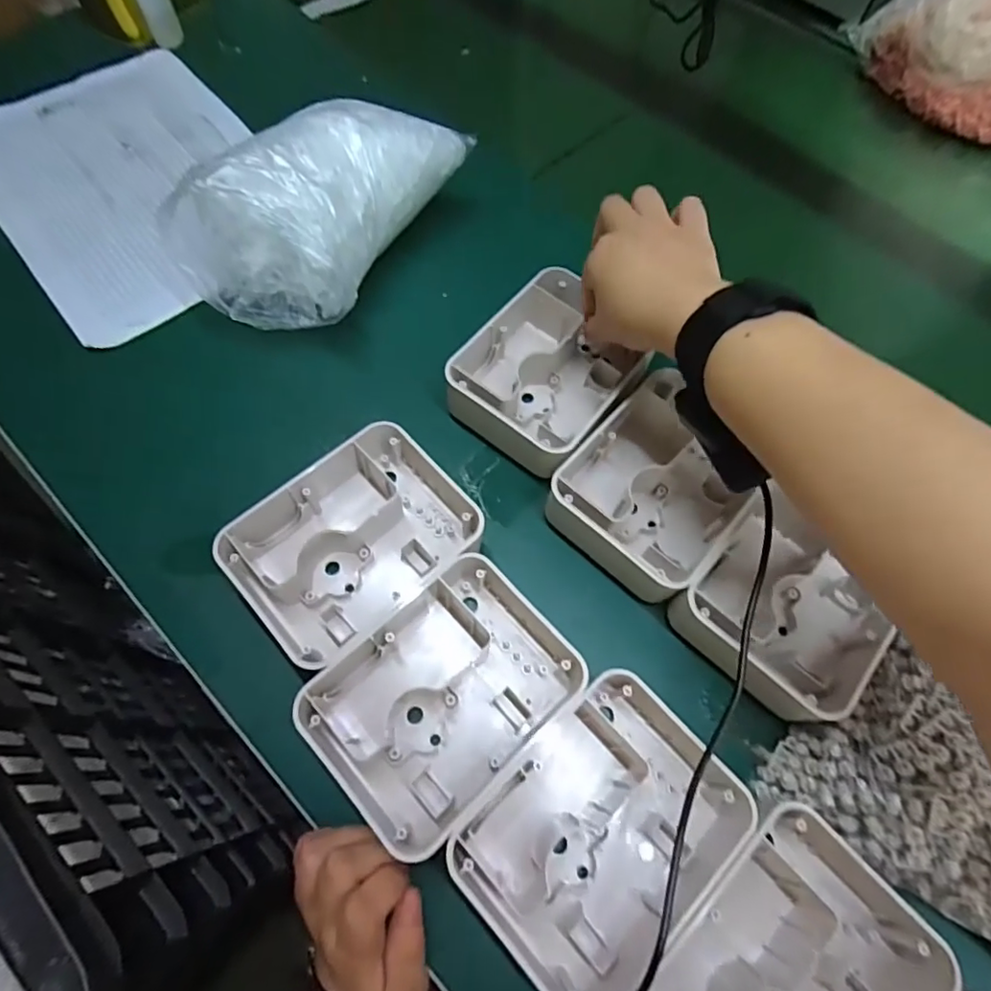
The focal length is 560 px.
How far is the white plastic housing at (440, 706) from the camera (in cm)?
30.2
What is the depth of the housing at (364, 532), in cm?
33.5
